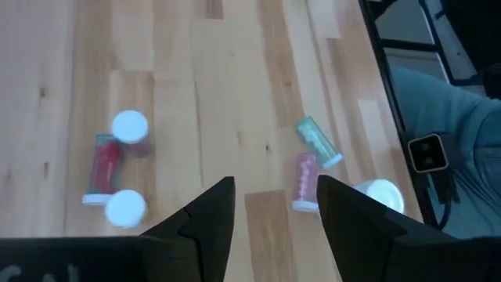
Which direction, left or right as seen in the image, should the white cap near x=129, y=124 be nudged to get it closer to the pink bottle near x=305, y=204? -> right
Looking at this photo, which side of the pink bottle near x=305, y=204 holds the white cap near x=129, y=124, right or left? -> left
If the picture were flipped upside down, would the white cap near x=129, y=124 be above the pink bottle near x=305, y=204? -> no
